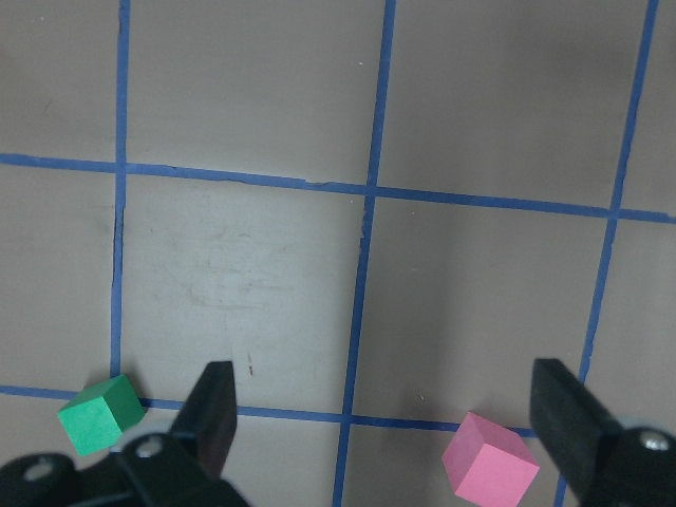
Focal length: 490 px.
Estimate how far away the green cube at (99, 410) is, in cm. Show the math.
Physical span ≈ 6.0 cm
Edge pixels: (88, 387), (115, 442)
Apparent span = √((115 - 88)² + (442 - 387)²) = 61 px
Distance = focal length · physical span / apparent span = 490 · 6.0 / 61 = 48.2 cm
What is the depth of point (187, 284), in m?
0.481
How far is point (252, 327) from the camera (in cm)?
49.0
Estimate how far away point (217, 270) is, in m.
0.479
